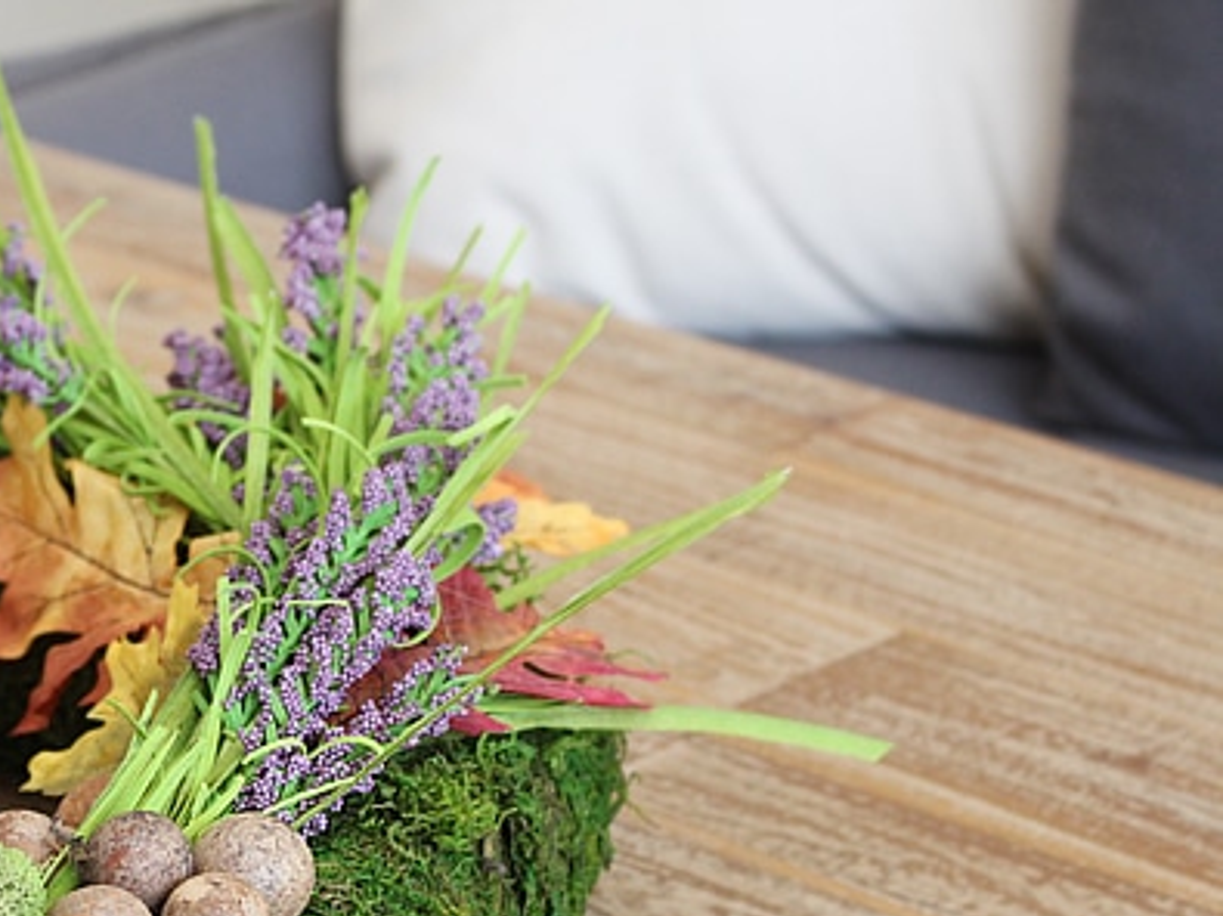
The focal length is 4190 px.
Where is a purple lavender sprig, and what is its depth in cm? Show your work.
Position in the image: (329, 642)
Opposite edges: (298, 824), (366, 475)
Size in the image = sqrt((366 - 298)^2 + (824 - 475)^2) = 356 px
Real size ≈ 9.0 cm
Distance = focal length * real size / size in the image = 4190 * 9.0 / 356 = 105.9 cm
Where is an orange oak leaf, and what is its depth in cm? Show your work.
Position in the image: (47, 561)
Opposite edges: (7, 406), (91, 700)
Size in the image = sqrt((91 - 7)^2 + (700 - 406)^2) = 306 px
Real size ≈ 8.7 cm
Distance = focal length * real size / size in the image = 4190 * 8.7 / 306 = 119.1 cm
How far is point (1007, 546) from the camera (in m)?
1.398
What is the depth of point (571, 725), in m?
1.087
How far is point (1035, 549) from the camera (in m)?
1.396
